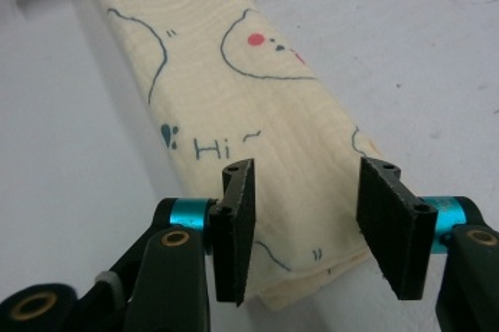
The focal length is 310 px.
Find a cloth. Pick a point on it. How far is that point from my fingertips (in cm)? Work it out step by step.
Where the fingertips would meet: pixel (299, 191), depth: about 11.2 cm
Cloth: pixel (243, 104), depth: about 12.2 cm
Forward = object depth - fingertip depth = 12.2 - 11.2 = 1.0 cm
Right of the fingertips: about -2.1 cm
Down from the fingertips: about -3.3 cm
Distance = sqrt(forward^2 + right^2 + down^2) = sqrt(1.0^2 + (-2.1)^2 + (-3.3)^2) = 4.0 cm
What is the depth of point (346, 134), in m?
0.109
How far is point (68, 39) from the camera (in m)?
0.193
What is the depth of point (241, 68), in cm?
13.5
